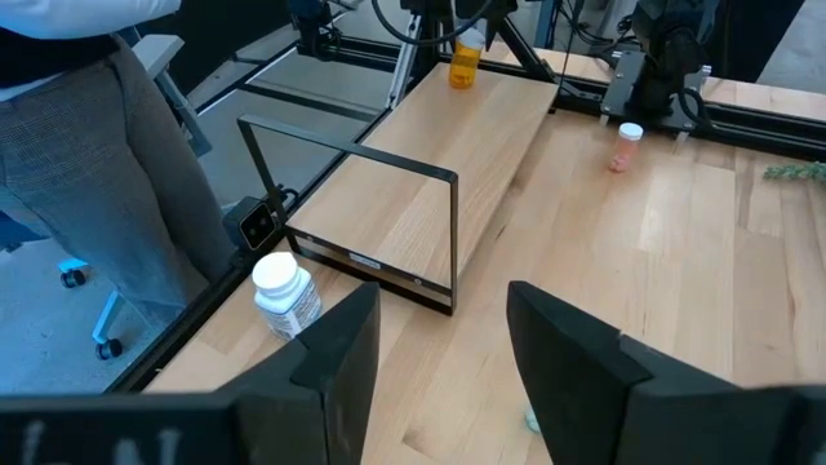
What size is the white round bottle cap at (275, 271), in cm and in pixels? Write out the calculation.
Physical span ≈ 3.8 cm
Edges: (253, 271), (297, 271)
Span in pixels = 297 − 253 = 44 px
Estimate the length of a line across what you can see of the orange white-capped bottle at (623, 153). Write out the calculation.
Physical span ≈ 6.6 cm
Edges: (617, 172), (633, 125)
Span in pixels = √((633 − 617)² + (172 − 125)²) = 50 px
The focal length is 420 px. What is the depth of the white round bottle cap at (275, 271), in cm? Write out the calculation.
Distance from the camera = focal length × physical span ÷ span in pixels = 420 × 3.8 ÷ 44 = 36.3 cm
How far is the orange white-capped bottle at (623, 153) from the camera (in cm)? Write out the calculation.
Distance from the camera = focal length × physical span ÷ span in pixels = 420 × 6.6 ÷ 50 = 55.4 cm
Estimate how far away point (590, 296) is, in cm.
42.7
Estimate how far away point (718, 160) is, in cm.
55.8
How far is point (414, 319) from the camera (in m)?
0.42
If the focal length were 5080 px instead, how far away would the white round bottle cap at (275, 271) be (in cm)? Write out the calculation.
Distance from the camera = focal length × physical span ÷ span in pixels = 5080 × 3.8 ÷ 44 = 438.7 cm
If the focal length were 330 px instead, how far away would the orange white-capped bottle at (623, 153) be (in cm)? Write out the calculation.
Distance from the camera = focal length × physical span ÷ span in pixels = 330 × 6.6 ÷ 50 = 43.6 cm
